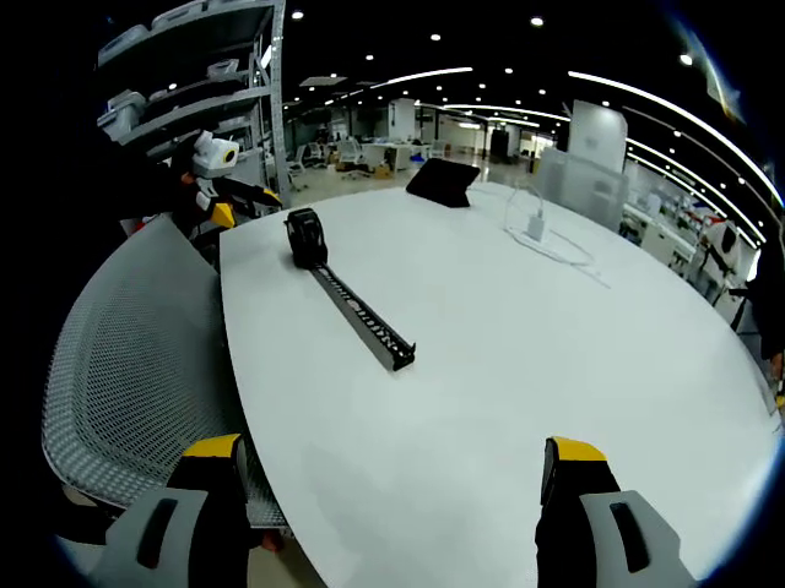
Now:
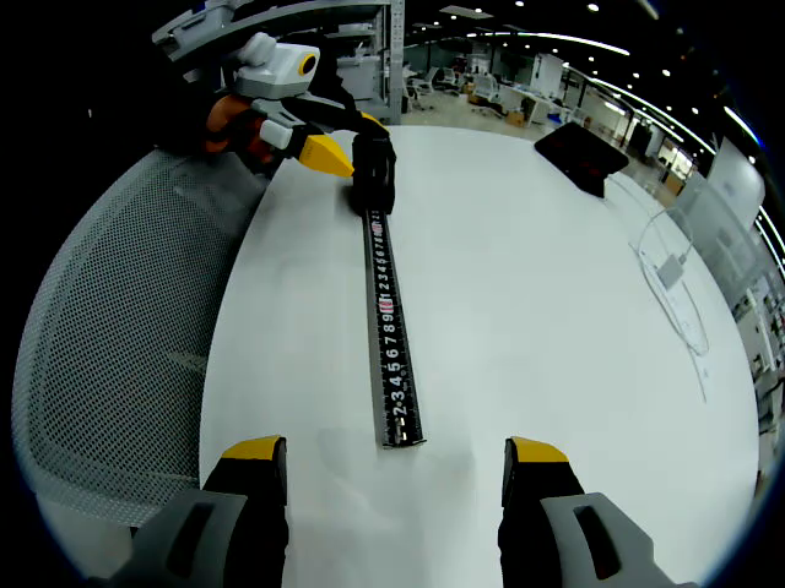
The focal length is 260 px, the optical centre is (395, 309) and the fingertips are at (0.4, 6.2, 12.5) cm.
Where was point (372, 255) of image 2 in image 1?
[334, 290]
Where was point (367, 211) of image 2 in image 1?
[313, 263]
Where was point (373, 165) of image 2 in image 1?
[306, 232]
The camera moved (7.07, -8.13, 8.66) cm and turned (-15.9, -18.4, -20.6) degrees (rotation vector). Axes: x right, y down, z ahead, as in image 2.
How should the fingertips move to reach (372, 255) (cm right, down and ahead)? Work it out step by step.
In image 1: (334, 290)
Lens distortion: small
With the camera's turn undone = (334, 290) rotated by (15.9, 18.4, 20.6) degrees = (441, 210)
Parallax in x = 441 - 372 = 69 px
Pixels from centre = 441 - 395 = 46 px
Depth = (focal length · move right - pixels from centre · move ahead) / parallax = (260 · 7.07 - 46 · 8.66) / 69 = (1838.2 - 398.36) / 69 = 1439.84 / 69 = 20.9 cm
Right of the camera = (x - centre x) · depth / focal length = (372 - 395) · 20.9 / 260 = -1.8 cm
Down from the camera = (y - centre y) · depth / focal length = (255 - 309) · 20.9 / 260 = -4.3 cm
From the fingertips = (right, down, depth) - fingertips = (-1.8, -4.3, 20.9) - (0.4, 6.2, 12.5) = (-2.2, -10.5, 8.4) cm
Between the fingers? no
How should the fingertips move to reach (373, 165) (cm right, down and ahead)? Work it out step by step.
In image 1: (306, 232)
Lens distortion: noticeable, but triangulation still works here
With the camera's turn undone = (306, 232) rotated by (15.9, 18.4, 20.6) degrees = (435, 135)
Parallax in x = 435 - 373 = 62 px
Pixels from centre = 435 - 395 = 40 px
Depth = (focal length · move right - pixels from centre · move ahead) / parallax = (260 · 7.07 - 40 · 8.66) / 62 = (1838.2 - 346.4) / 62 = 1491.8 / 62 = 24.1 cm
Right of the camera ≈ -2.3 cm
Down from the camera ≈ -15.0 cm
From the fingertips = (right, down, depth) - fingertips = (-2.3, -15.0, 24.1) - (0.4, 6.2, 12.5) = (-2.7, -21.2, 11.6) cm
Between the fingers? no
